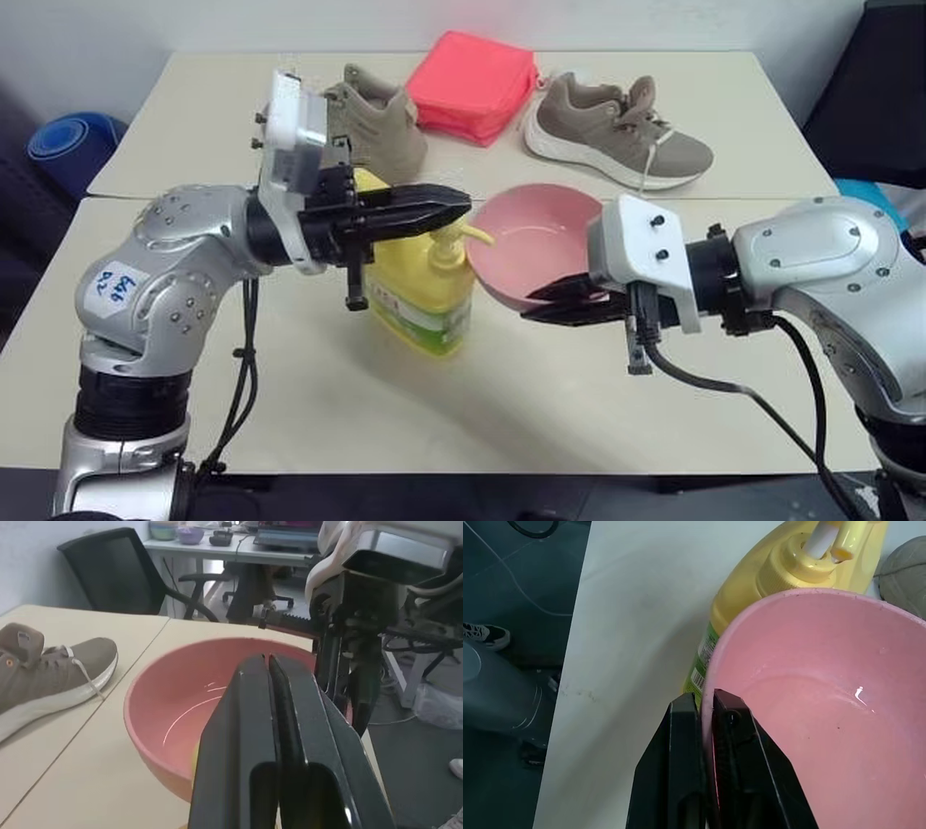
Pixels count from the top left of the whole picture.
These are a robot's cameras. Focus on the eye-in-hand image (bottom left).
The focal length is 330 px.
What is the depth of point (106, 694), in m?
0.483
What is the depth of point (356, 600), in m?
0.195
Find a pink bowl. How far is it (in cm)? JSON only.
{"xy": [165, 718], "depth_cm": 25.0}
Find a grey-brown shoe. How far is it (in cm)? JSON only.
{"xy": [38, 680], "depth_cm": 41.5}
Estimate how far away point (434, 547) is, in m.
0.134
